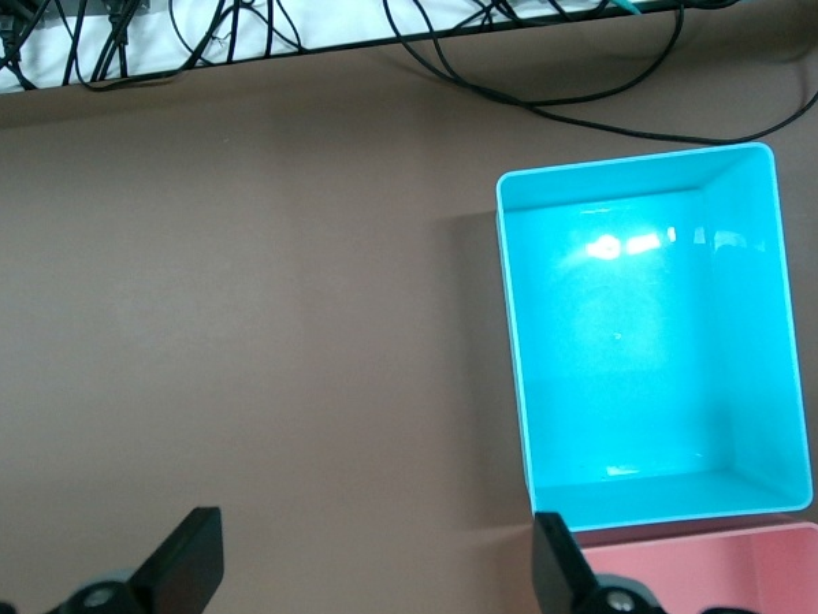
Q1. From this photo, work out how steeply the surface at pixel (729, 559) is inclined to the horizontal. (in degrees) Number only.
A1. 1

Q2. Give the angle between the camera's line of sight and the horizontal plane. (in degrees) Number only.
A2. 85

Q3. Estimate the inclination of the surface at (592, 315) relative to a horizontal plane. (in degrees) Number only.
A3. 0

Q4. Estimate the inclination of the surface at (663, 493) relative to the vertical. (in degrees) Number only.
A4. 3

